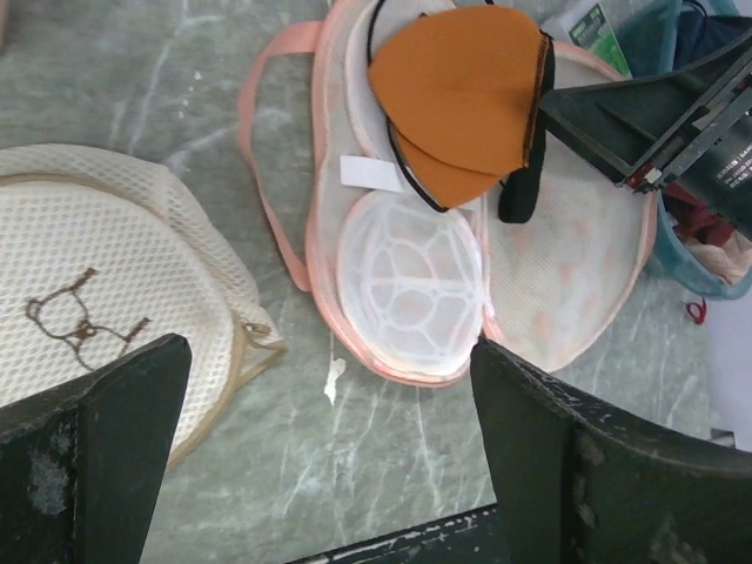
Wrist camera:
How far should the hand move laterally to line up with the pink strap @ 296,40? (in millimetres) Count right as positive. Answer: -34
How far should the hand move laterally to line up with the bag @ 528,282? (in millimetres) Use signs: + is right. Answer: 165
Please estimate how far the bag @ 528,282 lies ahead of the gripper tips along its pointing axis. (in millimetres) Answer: 211
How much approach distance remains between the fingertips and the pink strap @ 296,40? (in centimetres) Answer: 28.3
